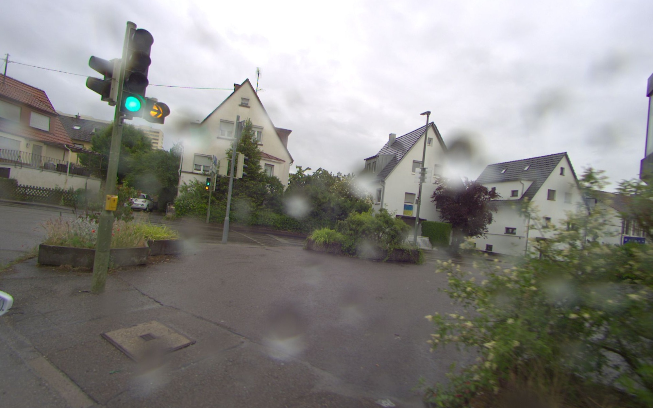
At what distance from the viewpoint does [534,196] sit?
3432 centimetres

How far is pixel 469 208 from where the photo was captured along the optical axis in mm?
28625

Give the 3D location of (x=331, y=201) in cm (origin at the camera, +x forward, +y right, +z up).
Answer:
(2493, 25, 86)

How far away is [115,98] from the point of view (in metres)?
4.62

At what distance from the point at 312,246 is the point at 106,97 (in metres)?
8.84

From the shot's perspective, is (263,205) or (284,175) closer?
(263,205)

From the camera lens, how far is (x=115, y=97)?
463 cm

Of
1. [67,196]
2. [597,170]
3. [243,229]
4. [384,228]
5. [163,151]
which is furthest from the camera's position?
[163,151]

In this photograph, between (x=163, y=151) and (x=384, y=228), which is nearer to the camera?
(x=384, y=228)

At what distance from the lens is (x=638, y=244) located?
218cm

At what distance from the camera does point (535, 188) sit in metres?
34.7

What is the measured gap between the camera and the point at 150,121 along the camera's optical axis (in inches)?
177

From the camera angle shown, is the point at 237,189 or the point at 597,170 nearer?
the point at 597,170

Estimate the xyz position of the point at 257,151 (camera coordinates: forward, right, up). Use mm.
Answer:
(26698, -5588, 4706)

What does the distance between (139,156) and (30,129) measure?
7.58 metres

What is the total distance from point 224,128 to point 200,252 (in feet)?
64.3

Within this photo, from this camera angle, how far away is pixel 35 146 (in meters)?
26.3

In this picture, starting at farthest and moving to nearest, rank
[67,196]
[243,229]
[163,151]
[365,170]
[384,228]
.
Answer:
[365,170], [163,151], [67,196], [243,229], [384,228]

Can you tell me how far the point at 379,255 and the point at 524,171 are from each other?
34351 mm

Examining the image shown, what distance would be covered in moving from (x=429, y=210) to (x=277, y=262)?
25192 mm

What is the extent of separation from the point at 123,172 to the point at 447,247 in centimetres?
3361

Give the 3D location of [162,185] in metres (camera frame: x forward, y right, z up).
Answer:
(28.10, -13.88, 2.27)

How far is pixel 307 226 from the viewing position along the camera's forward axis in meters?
24.8
